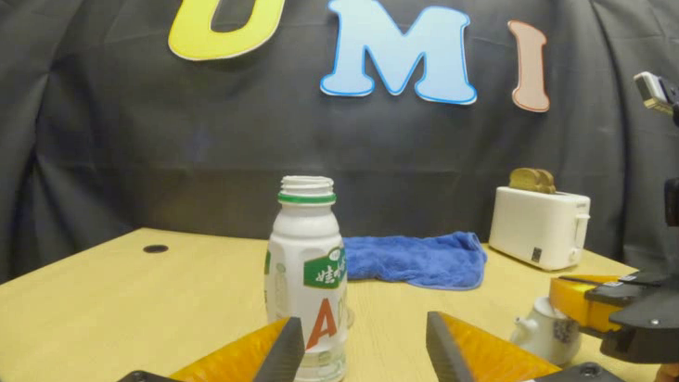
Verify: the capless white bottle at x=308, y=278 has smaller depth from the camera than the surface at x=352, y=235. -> Yes.
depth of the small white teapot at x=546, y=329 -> 19.8 centimetres.
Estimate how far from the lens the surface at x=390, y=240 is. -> 59.8 centimetres.
